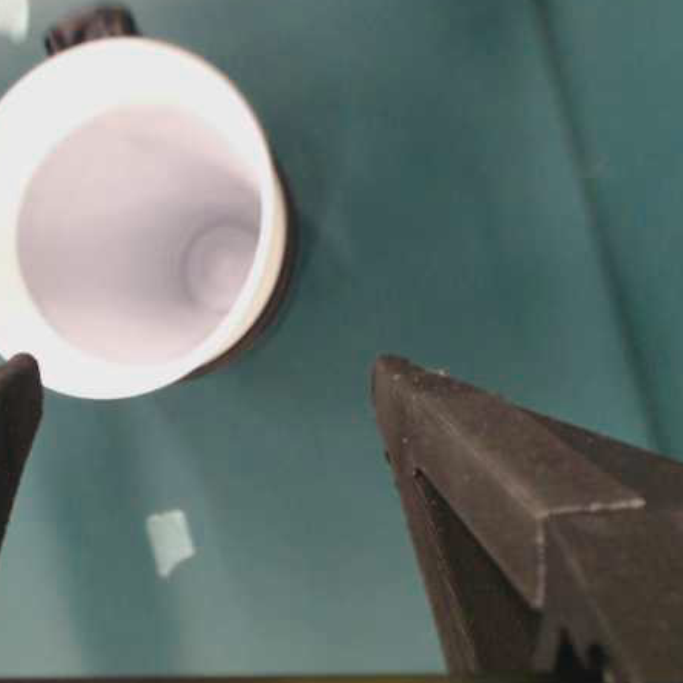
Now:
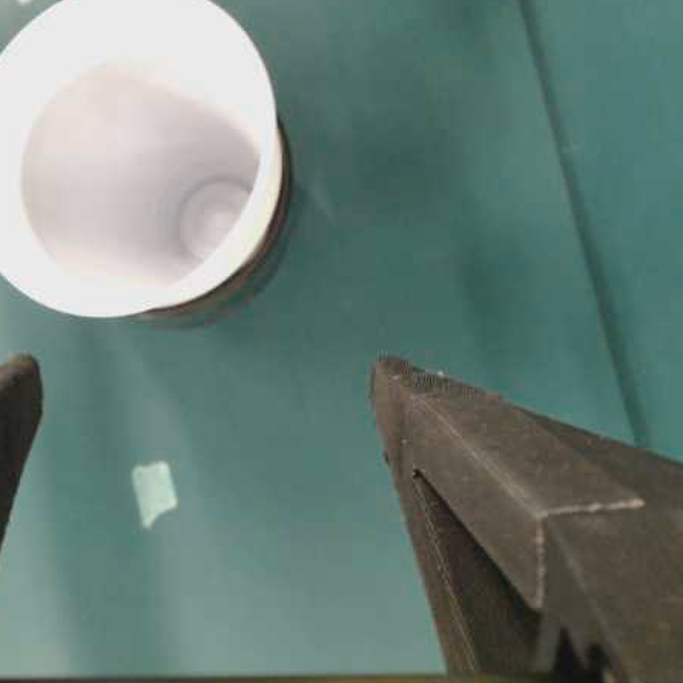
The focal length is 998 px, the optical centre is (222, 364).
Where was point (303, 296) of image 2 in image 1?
[316, 336]
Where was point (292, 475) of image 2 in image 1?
[311, 520]
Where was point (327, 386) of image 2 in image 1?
[344, 428]
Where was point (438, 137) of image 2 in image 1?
[453, 164]
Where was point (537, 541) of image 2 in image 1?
on the gripper
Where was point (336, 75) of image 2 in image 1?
[345, 103]
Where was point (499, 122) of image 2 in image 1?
[518, 146]
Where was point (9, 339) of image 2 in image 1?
hidden
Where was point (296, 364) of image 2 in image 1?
[312, 406]
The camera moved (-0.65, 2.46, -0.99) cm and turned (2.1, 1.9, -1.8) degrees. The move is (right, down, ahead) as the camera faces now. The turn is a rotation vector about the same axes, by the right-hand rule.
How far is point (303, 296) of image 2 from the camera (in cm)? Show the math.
Same point in image 1: (316, 336)
Lens distortion: small
Without the rotation = (316, 336) rotated by (-2.1, -1.9, 1.8) degrees = (283, 375)
Disparity in y = 375 - 296 = 79 px
Pixels from centre = 375 - 364 = 11 px
Depth = (focal length * move down - pixels from centre * move ahead) / disparity = (998 * 2.46 - 11 * (-0.99)) / 79 = (2455.08 - (-10.89)) / 79 = 2465.97 / 79 = 31.2 cm
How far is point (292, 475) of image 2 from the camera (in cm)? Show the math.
Same point in image 1: (311, 520)
Lens distortion: small
Without the rotation = (311, 520) rotated by (-2.1, -1.9, 1.8) degrees = (273, 560)
Disparity in y = 560 - 475 = 85 px
Pixels from centre = 560 - 364 = 196 px
Depth = (focal length * move down - pixels from centre * move ahead) / disparity = (998 * 2.46 - 196 * (-0.99)) / 85 = (2455.08 - (-194.04)) / 85 = 2649.12 / 85 = 31.2 cm
